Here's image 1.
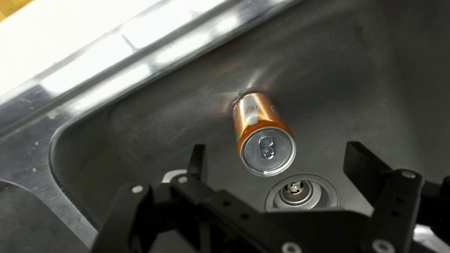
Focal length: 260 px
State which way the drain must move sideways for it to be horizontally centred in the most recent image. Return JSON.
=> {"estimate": "left"}
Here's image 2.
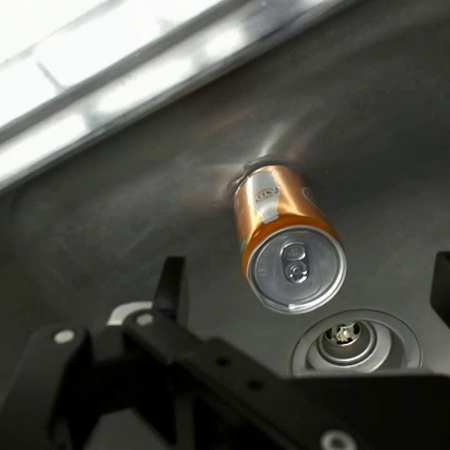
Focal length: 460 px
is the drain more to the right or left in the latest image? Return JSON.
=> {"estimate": "right"}
